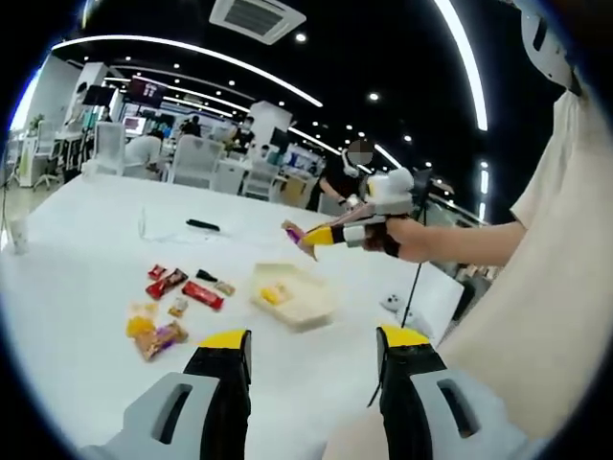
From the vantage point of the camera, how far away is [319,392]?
9.76 inches

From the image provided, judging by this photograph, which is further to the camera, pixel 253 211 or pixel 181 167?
pixel 181 167

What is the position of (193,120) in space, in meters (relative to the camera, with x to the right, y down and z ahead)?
(-2.909, -2.860, 3.868)

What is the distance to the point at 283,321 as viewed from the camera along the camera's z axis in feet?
1.247

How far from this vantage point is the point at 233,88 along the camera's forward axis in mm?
4100

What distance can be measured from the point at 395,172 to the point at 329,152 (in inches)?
202.99

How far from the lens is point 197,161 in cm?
164.8

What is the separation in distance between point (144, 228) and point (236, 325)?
397 millimetres

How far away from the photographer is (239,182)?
8.914 feet

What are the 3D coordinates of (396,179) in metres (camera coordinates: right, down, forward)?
(0.137, -0.088, 0.297)

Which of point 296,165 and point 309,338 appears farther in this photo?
point 296,165

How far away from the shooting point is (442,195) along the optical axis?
4.748 m

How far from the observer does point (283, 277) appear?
1.699 ft

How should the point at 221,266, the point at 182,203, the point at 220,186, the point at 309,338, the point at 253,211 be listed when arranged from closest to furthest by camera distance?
1. the point at 309,338
2. the point at 221,266
3. the point at 182,203
4. the point at 253,211
5. the point at 220,186

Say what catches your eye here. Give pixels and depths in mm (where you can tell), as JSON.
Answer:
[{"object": "beige container", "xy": [306, 309], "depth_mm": 427}, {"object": "packet", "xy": [292, 230], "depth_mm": 335}, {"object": "white table", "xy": [85, 239]}]

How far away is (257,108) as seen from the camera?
4464 millimetres

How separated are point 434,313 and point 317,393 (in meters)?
0.632

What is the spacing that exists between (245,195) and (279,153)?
4.703 ft
